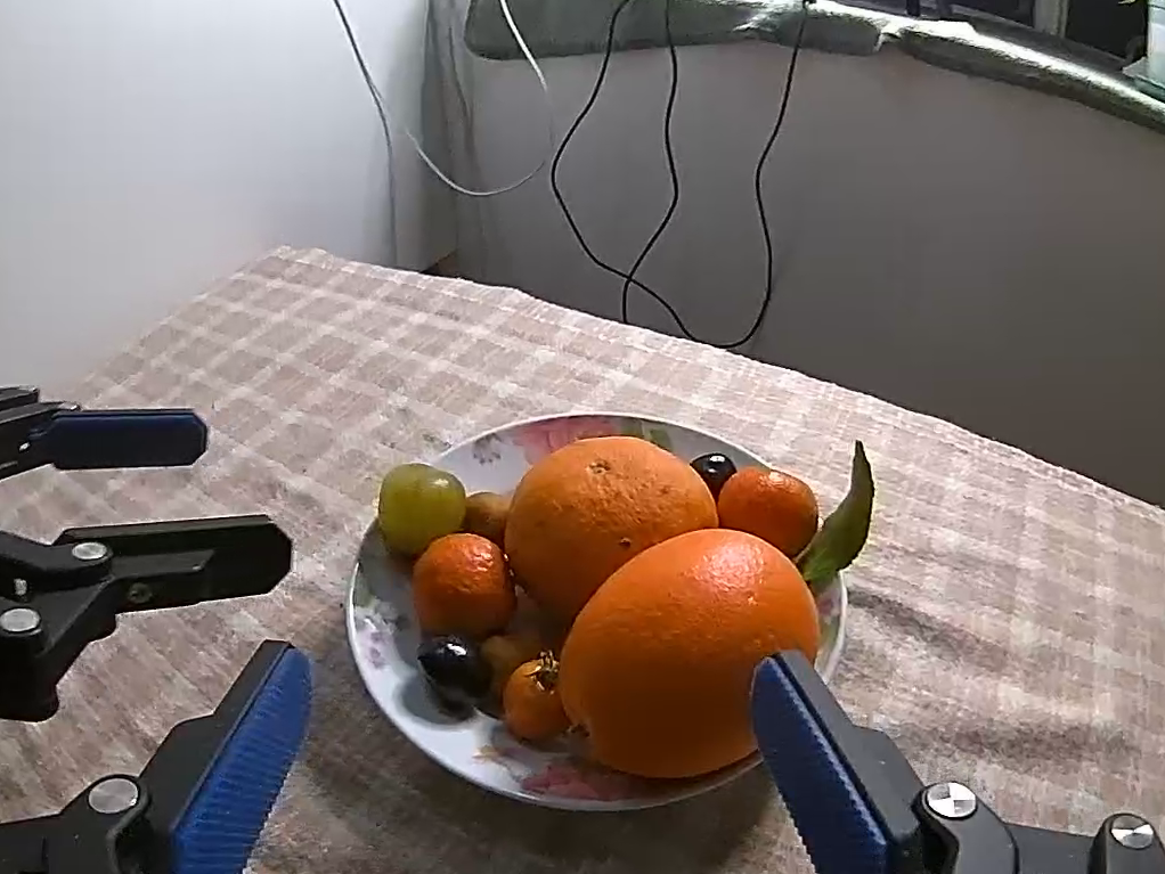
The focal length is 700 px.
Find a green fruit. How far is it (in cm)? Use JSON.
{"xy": [422, 499], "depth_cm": 24.8}
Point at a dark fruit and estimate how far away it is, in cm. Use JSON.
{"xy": [454, 664], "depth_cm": 21.2}
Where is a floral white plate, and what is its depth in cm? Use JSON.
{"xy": [473, 746], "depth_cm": 20.1}
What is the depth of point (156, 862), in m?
0.07
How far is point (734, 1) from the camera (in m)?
0.48
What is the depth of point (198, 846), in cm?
6.9
